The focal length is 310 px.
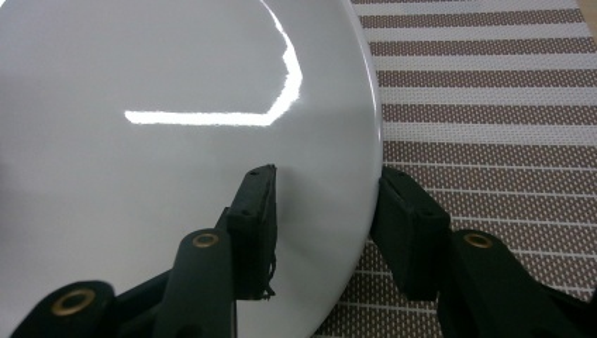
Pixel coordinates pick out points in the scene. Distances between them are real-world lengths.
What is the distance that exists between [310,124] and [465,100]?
101 mm

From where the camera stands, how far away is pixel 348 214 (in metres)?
0.093

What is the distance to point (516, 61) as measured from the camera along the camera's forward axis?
16.5cm

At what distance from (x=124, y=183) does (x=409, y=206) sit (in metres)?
0.113

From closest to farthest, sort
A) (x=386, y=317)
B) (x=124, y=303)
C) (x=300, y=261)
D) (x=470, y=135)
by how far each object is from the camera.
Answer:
(x=124, y=303) < (x=300, y=261) < (x=386, y=317) < (x=470, y=135)

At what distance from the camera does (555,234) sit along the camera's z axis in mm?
126

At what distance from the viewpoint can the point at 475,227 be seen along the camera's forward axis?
0.130 metres

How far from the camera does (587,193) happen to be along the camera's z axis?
0.131 metres

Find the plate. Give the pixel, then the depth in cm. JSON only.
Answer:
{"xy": [140, 175], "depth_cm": 12.6}

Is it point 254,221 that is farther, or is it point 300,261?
point 300,261

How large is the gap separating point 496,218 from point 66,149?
0.192m

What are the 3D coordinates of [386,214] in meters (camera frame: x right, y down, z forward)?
(0.024, 0.013, 0.084)

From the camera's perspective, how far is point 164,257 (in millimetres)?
117

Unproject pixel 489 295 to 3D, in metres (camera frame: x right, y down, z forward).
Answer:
(0.033, 0.022, 0.053)

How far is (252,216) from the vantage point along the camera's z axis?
7.0 centimetres

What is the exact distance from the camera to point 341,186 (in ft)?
0.312

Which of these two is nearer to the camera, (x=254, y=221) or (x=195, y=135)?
(x=254, y=221)

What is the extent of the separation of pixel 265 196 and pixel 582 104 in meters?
0.167
